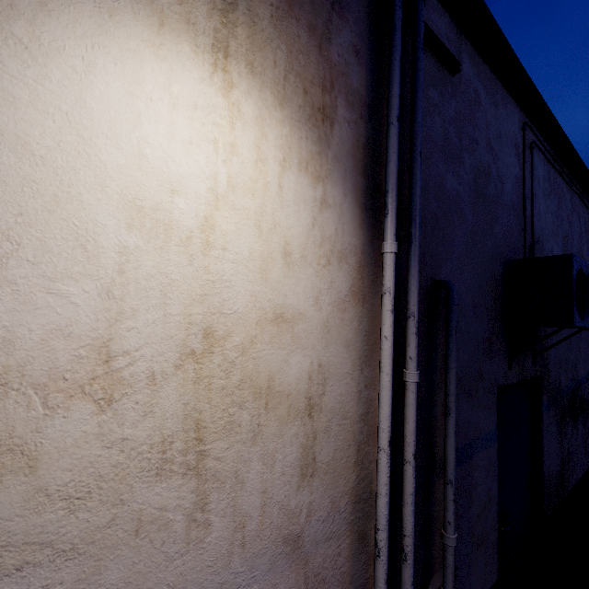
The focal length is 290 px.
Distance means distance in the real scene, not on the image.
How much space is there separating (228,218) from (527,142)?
3487 millimetres

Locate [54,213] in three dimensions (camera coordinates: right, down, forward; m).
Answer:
(-0.60, -0.20, 0.73)

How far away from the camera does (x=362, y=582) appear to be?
1343 millimetres

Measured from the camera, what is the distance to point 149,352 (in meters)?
0.85

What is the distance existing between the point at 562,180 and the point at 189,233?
4.88 meters

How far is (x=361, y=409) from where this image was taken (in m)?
1.38

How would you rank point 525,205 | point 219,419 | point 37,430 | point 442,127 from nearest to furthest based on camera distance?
1. point 37,430
2. point 219,419
3. point 442,127
4. point 525,205

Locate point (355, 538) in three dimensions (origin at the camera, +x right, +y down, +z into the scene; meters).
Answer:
(0.28, 1.10, 1.33)

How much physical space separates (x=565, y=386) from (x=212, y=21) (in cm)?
479

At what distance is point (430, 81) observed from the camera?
6.09ft

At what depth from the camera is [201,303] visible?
944 millimetres

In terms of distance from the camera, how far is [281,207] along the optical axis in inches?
45.0

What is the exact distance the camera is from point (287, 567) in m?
1.11

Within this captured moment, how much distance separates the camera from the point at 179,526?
884 mm

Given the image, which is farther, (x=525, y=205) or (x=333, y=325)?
(x=525, y=205)

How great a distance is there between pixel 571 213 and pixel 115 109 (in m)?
5.37

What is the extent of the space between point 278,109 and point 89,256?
0.87 metres

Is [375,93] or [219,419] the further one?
[375,93]

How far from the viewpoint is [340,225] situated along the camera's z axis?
1336mm

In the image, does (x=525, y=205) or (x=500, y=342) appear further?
(x=525, y=205)

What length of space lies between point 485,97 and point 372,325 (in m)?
2.28

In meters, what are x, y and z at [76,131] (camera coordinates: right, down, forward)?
(-0.57, -0.42, 0.77)

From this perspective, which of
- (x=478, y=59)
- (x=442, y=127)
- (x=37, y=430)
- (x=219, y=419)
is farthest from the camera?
(x=478, y=59)
